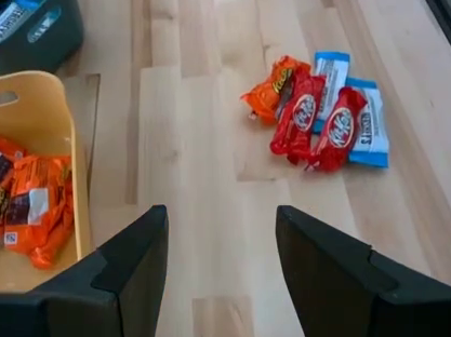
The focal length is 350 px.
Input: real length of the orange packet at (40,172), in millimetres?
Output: 77
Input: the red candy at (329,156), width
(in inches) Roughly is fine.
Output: 1
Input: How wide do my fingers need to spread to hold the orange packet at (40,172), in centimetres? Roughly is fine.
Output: 4
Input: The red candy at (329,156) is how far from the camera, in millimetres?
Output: 287
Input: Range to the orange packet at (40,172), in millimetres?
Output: 280
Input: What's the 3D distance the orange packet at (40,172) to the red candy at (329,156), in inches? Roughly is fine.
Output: 9
